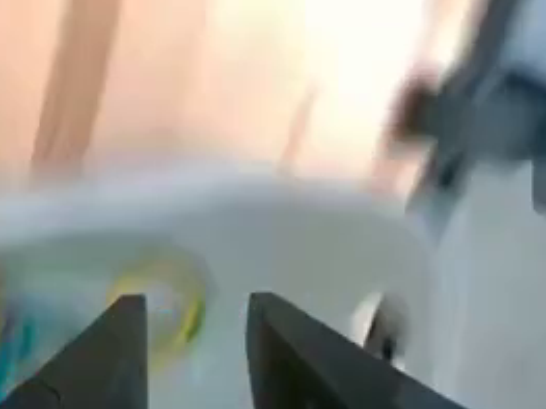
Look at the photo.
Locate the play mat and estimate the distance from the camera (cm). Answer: The camera can't see the play mat from here.
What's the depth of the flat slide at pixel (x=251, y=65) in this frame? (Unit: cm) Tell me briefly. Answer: I can't find the flat slide in this picture.
